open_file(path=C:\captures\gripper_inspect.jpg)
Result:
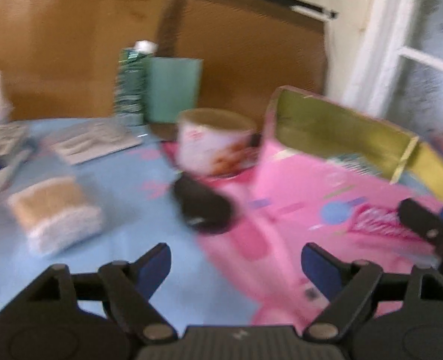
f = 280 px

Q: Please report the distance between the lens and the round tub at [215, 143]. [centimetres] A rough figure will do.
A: 29
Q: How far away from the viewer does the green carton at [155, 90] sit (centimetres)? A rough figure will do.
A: 40
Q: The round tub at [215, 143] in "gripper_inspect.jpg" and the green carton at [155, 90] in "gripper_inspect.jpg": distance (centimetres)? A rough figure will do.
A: 18
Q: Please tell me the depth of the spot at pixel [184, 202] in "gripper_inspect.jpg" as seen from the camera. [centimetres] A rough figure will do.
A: 23
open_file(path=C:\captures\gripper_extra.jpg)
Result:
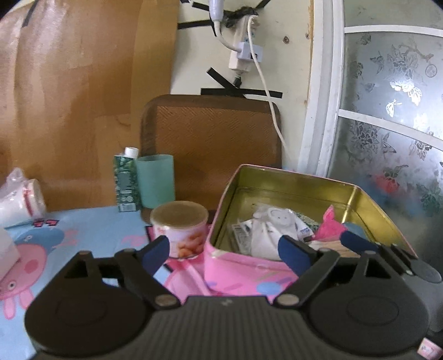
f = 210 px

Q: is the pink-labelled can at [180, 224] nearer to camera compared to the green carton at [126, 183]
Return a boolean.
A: true
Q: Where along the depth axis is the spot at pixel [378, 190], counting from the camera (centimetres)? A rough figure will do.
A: 43
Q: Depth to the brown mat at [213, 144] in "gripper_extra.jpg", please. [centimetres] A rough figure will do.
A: 48
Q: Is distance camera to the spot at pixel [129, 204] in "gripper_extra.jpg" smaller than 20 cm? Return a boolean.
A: false
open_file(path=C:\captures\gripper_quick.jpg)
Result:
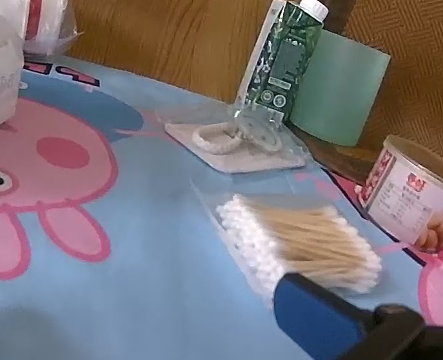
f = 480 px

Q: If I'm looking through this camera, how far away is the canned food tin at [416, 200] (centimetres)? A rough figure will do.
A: 32
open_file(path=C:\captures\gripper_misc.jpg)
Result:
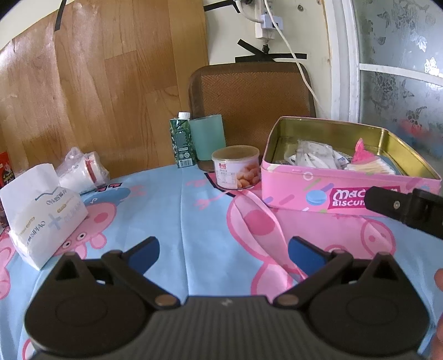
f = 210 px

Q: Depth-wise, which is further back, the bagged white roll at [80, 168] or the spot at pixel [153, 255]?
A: bagged white roll at [80, 168]
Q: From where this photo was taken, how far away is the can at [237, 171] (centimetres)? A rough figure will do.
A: 34
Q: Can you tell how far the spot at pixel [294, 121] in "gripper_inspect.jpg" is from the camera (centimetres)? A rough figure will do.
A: 50
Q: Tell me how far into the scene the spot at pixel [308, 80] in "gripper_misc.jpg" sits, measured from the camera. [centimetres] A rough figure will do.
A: 53
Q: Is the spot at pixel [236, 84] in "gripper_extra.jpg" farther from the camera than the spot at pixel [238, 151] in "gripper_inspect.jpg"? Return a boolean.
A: true
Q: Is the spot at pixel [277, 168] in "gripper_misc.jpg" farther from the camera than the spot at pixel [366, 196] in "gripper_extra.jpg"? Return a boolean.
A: false
